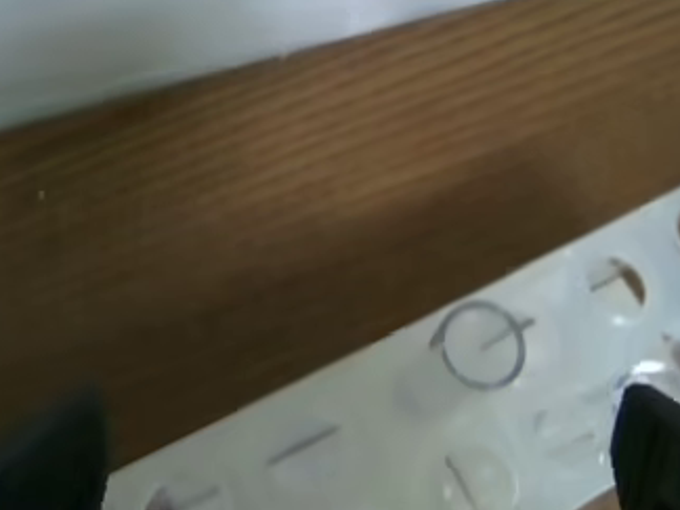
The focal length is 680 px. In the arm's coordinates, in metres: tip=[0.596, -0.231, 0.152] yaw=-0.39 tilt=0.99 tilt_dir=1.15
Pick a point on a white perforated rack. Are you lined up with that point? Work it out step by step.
White perforated rack: at (429, 448)
Where the gripper would land if lowered vertically: (348, 477)
Error right in the image ≈ 0.018 m
Error up in the image ≈ 0.006 m
Image right, in the arm's axes = (cos(yaw), sin(yaw)) = (cos(-0.39), sin(-0.39)) = (0.925, -0.380)
Image up, in the arm's axes = (-sin(yaw), cos(yaw)) = (0.380, 0.925)
Move = error right * image right + error up * image up = 0.018 * (0.925, -0.380) + 0.006 * (0.380, 0.925) = (0.019, -0.001) m
New position = tip + move = (0.596, -0.231) + (0.019, -0.001) = (0.615, -0.232) m
Distance to move = sqrt(0.019^2 + (-0.001)^2) = 0.019 m
Lined up (within 0.02 m)? 0.019 < 0.02, so yes
